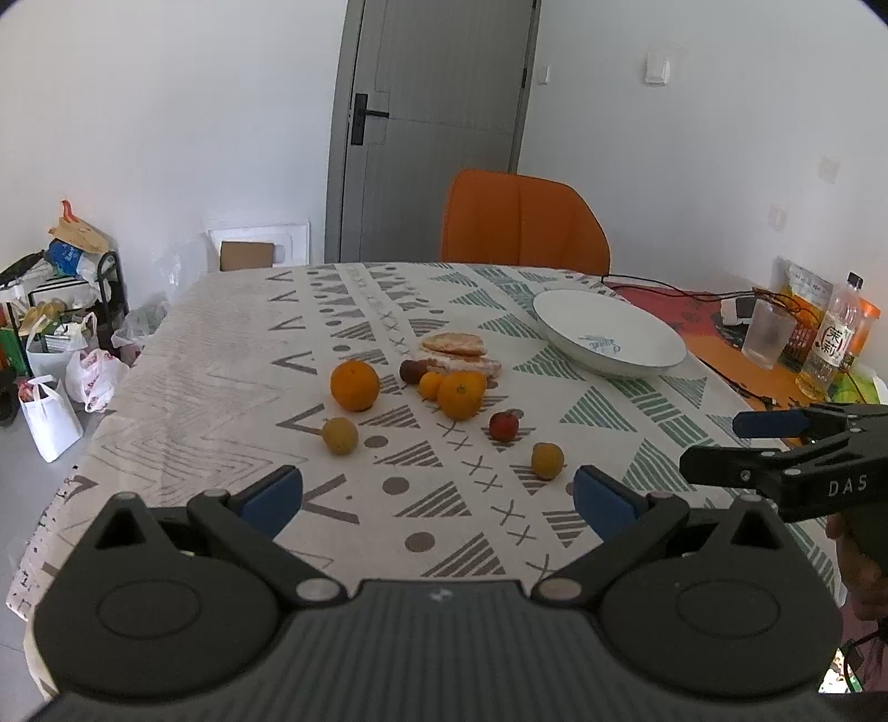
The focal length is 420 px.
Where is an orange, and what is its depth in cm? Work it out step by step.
Pixel: (353, 379)
Edge pixels: (336, 367), (373, 403)
Size in pixels = sqrt((373 - 336)**2 + (403 - 367)**2) = 52 px
Actual size ~ 4.2 cm
Depth = focal length * actual size / size in pixels = 420 * 4.2 / 52 = 33.9 cm
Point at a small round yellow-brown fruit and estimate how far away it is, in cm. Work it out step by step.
Pixel: (340, 435)
Edge pixels: (330, 419), (350, 451)
Size in pixels = sqrt((350 - 330)**2 + (451 - 419)**2) = 38 px
Actual size ~ 2.7 cm
Depth = focal length * actual size / size in pixels = 420 * 2.7 / 38 = 29.8 cm
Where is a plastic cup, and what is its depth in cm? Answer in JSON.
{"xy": [772, 327], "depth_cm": 52.3}
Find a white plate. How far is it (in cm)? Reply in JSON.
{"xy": [609, 334], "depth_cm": 52.2}
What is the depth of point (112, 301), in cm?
137.3
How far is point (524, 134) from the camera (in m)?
1.703
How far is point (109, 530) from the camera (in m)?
0.064
